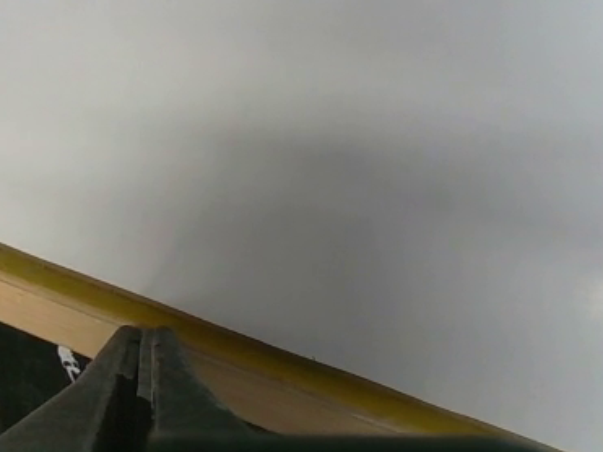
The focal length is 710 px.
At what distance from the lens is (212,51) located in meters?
0.128

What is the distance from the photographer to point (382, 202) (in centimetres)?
13.2

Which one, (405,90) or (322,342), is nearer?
(405,90)

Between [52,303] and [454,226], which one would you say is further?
[52,303]

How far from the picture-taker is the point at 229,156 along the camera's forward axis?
135 millimetres

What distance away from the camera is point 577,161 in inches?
4.80

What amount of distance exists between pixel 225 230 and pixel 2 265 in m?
0.057

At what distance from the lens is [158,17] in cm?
12.8

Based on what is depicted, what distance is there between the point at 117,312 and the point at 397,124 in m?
0.072

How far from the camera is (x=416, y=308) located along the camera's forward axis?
5.42 inches

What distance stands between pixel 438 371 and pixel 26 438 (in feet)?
0.279

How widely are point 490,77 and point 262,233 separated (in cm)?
4.9

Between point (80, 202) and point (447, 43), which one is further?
point (80, 202)

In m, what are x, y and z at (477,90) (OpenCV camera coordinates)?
(0.027, -0.022, 0.121)

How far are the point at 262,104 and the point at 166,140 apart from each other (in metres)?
0.021

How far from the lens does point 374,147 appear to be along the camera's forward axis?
0.421 ft

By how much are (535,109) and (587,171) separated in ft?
0.043

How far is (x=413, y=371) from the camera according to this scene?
0.143m

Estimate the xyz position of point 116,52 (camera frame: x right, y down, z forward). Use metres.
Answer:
(-0.035, -0.033, 0.132)

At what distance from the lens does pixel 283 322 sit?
145mm

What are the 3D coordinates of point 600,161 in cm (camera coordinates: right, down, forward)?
(4.6, -1.0, 12.1)
